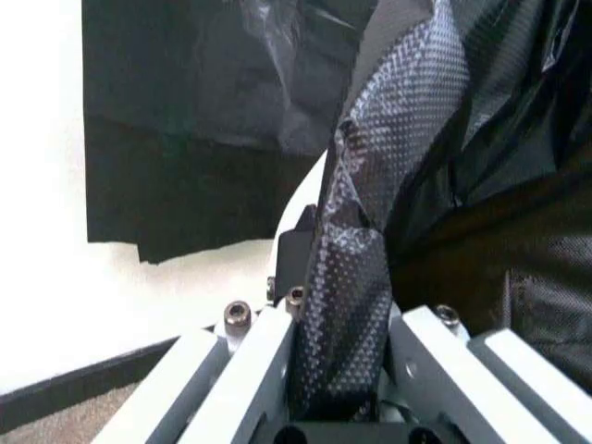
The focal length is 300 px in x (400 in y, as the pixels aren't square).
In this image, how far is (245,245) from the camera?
501mm

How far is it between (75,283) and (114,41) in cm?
25.7

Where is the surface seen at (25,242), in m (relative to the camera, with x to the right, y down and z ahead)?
(-0.315, 0.016, 0.349)

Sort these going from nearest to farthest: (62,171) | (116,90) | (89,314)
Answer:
(116,90)
(62,171)
(89,314)

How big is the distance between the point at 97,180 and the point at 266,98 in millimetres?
195

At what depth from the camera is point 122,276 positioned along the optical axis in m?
0.42

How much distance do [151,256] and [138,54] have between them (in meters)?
0.18

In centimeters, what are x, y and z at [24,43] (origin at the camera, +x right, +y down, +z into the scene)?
(-25.9, -13.1, 28.6)

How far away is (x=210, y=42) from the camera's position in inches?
12.04

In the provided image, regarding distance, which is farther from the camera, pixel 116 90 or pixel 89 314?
pixel 89 314

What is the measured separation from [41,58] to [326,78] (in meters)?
0.31

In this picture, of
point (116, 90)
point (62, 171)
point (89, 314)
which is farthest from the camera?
point (89, 314)

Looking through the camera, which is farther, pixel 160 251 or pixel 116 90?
pixel 160 251

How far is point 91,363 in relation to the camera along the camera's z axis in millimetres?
453

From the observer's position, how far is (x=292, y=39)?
0.35 meters

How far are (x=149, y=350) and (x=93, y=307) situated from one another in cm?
10.9

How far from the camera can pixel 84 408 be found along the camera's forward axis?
46.4 centimetres

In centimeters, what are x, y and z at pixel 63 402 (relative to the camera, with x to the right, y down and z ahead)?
(-35.1, 20.3, 45.3)

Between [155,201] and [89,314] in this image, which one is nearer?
[155,201]

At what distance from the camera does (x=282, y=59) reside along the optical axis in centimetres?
35.4

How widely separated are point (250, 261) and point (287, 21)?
0.960 feet

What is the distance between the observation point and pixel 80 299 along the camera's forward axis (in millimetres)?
405

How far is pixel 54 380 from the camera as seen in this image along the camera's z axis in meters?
0.43
